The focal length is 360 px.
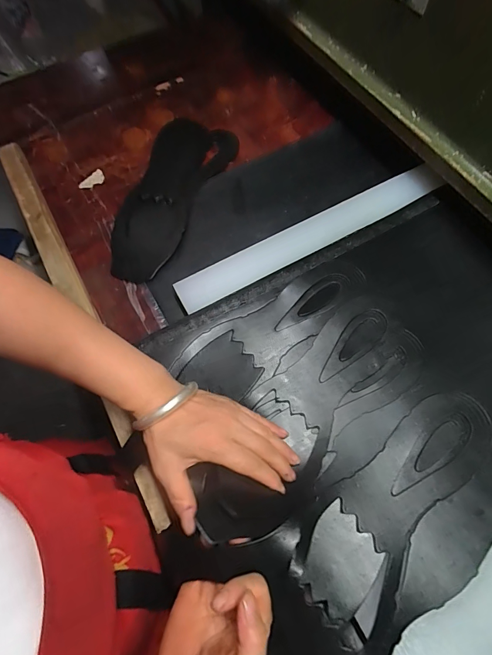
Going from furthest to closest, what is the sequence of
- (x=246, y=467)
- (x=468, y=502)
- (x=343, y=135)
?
1. (x=343, y=135)
2. (x=468, y=502)
3. (x=246, y=467)

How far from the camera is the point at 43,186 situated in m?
0.570

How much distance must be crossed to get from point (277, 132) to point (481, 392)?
495mm

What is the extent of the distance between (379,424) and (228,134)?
20.16 inches

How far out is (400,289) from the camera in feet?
1.420

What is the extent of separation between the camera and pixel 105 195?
558mm

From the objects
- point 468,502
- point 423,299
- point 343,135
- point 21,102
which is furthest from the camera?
point 21,102

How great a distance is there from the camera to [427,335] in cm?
41.2

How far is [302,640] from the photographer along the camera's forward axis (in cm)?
28.4

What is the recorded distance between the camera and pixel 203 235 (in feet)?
1.706

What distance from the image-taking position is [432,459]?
0.359m

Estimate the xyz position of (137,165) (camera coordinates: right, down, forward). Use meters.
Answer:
(-0.178, -0.266, 0.582)

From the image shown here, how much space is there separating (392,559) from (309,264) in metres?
0.327

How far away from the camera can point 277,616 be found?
299 millimetres

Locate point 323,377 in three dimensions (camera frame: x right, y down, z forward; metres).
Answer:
(0.086, 0.055, 0.397)

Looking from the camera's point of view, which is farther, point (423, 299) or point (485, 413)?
point (423, 299)

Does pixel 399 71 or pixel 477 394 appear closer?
pixel 477 394

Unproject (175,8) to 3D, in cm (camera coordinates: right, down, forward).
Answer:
(-17.7, -80.0, 88.4)

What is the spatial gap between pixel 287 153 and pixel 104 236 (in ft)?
1.051

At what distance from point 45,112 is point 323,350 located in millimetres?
664

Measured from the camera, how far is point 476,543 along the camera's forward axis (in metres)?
0.328

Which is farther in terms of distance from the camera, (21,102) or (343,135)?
(21,102)

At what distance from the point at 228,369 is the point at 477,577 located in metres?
0.299
